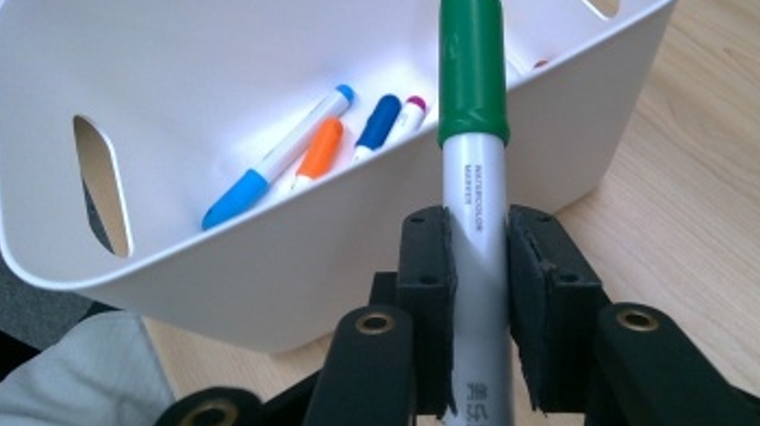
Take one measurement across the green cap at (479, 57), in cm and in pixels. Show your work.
Real size ≈ 1.6 cm
Opposite edges: (441, 57), (502, 57)
Size in pixels = 502 - 441 = 61 px
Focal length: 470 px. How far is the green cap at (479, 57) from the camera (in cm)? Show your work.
Distance from the camera = focal length × real size / size in pixels = 470 × 1.6 / 61 = 12.3 cm
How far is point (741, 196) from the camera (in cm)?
27.6
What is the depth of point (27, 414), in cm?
33.2
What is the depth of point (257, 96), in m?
0.319
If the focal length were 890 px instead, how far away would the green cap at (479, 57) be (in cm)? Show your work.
Distance from the camera = focal length × real size / size in pixels = 890 × 1.6 / 61 = 23.3 cm
